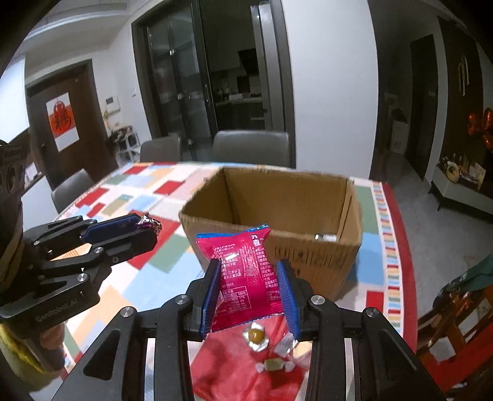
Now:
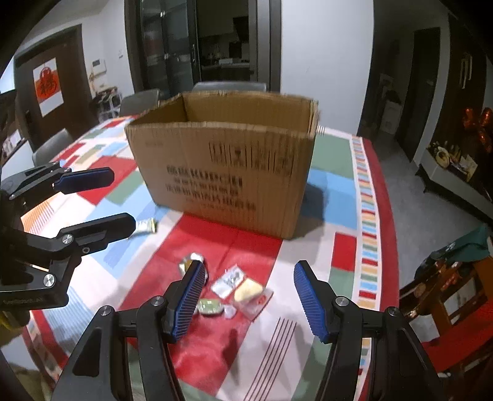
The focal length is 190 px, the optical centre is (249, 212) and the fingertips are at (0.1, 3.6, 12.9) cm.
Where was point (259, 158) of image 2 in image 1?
[318, 259]
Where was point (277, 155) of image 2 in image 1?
[333, 257]
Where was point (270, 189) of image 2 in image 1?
[322, 276]
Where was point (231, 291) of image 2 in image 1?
[289, 351]
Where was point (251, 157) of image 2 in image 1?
[311, 258]
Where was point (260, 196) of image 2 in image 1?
[313, 280]
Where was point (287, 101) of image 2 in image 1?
[327, 180]
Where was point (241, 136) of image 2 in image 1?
[306, 245]
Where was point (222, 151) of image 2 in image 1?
[287, 253]
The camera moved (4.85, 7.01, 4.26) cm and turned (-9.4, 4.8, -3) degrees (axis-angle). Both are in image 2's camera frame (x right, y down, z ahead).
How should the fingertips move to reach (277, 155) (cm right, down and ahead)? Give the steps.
Same point in image 1: (333, 257)
Lens distortion: too large to triangulate
Depth: about 15.8 cm
Right of the camera: about 2.4 cm
Down from the camera: about -4.9 cm
From the fingertips = (right, down, depth) - fingertips = (2.4, -4.9, 15.8) - (0.1, 3.6, 12.9) = (2.3, -8.5, 2.9) cm
Between the fingers? no
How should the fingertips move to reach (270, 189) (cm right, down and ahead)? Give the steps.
Same point in image 1: (322, 276)
Lens distortion: too large to triangulate
Depth: about 19.0 cm
Right of the camera = (x - centre x) * depth / focal length = (270 - 249) * 19.0 / 190 = 2.1 cm
Down from the camera = (y - centre y) * depth / focal length = (189 - 212) * 19.0 / 190 = -2.3 cm
From the fingertips = (right, down, depth) - fingertips = (2.1, -2.3, 19.0) - (0.1, 3.6, 12.9) = (2.0, -5.9, 6.1) cm
Between the fingers? no
